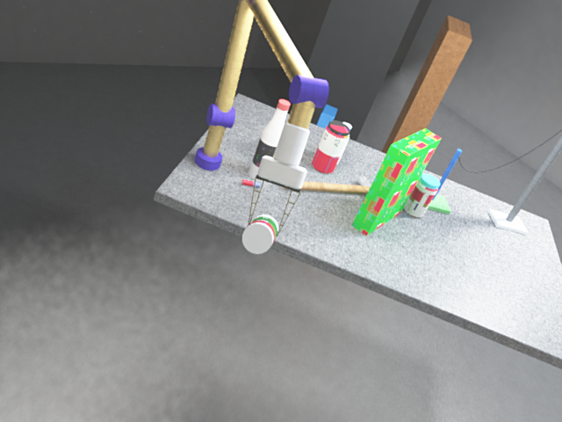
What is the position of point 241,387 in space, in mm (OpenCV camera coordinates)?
(-141, 621, 2092)

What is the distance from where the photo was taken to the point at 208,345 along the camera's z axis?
2.20 metres

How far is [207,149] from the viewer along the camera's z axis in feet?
5.15

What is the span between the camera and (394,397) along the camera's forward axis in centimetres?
228.2

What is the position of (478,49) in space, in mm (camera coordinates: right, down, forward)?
(1619, -1324, 4871)

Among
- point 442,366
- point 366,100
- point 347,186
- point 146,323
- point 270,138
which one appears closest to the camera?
point 270,138

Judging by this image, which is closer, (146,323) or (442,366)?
(146,323)

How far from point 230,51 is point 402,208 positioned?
671 millimetres

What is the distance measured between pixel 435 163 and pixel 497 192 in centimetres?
46.0

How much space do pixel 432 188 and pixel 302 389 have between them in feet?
3.07

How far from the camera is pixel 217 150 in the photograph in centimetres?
157.8

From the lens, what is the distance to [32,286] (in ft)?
7.07

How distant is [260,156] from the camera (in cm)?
159.3

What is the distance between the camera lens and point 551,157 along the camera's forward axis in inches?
68.83

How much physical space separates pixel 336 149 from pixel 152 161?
155.1 cm

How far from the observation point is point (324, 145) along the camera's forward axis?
1733 millimetres

